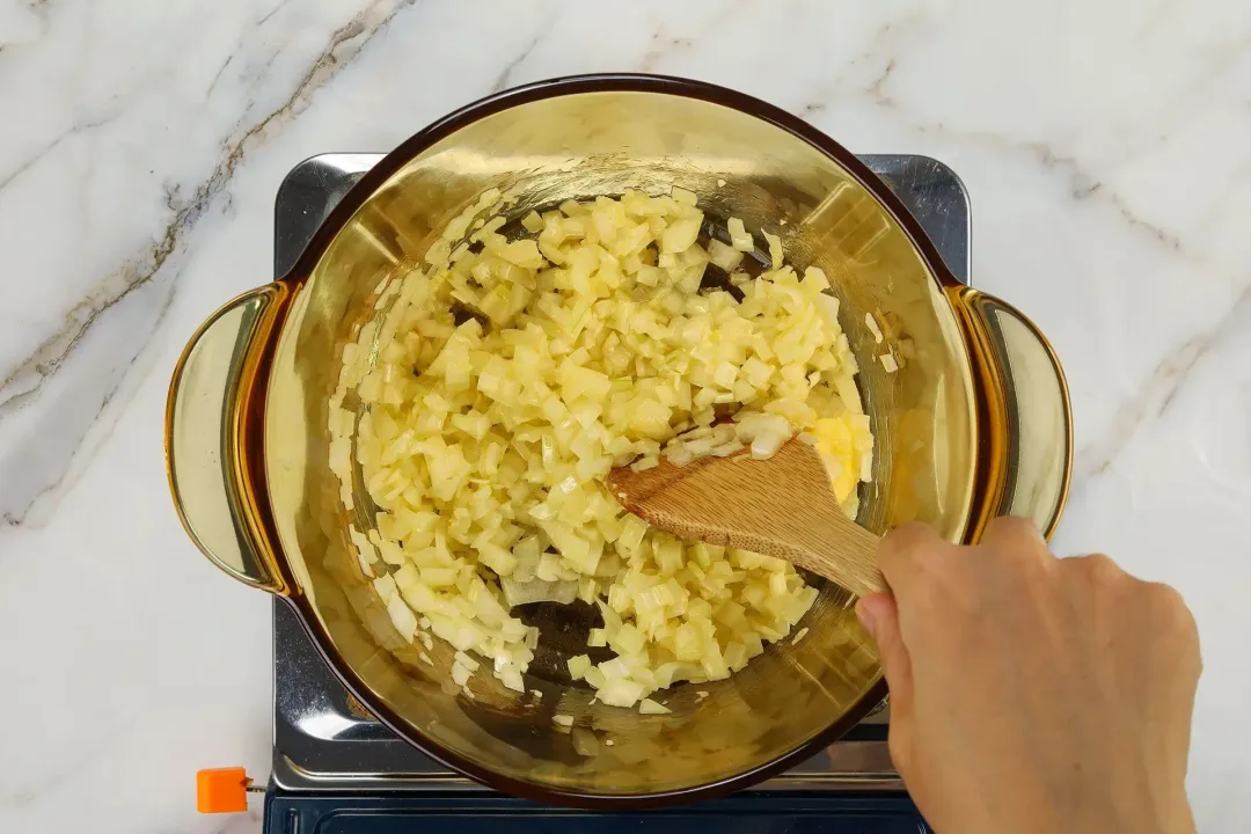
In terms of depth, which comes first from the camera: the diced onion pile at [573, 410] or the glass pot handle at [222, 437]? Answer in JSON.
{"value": "glass pot handle"}
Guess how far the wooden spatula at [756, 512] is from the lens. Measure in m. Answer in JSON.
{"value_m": 0.388}
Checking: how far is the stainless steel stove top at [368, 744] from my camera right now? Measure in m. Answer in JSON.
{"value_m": 0.437}
